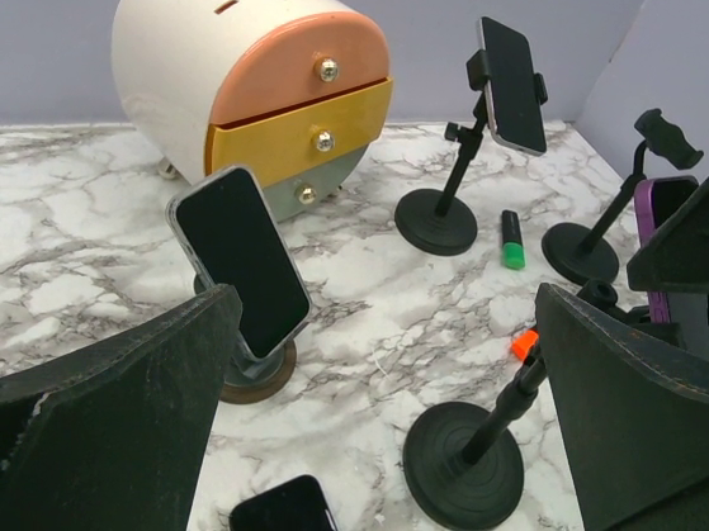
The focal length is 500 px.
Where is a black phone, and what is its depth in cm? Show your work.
Pixel: (294, 506)
Edge pixels: (240, 503), (326, 503)
Apparent span = 326 − 240 = 86 px
Actual span ≈ 6.5 cm
Depth = focal length × actual span / apparent span = 500 × 6.5 / 86 = 37.8 cm
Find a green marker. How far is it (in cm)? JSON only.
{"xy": [511, 230], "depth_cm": 68.1}
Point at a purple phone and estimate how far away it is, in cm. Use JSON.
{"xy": [657, 195], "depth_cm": 24.2}
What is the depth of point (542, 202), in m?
0.771
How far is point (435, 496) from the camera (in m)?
0.415
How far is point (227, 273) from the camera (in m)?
0.371
